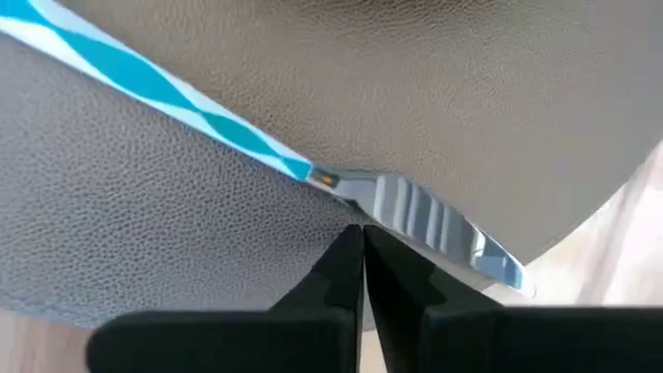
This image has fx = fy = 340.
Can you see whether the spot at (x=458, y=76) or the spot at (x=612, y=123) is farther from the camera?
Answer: spot at (x=612, y=123)
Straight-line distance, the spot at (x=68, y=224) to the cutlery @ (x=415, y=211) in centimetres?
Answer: 10.5
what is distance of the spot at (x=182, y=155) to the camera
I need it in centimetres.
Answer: 9.6
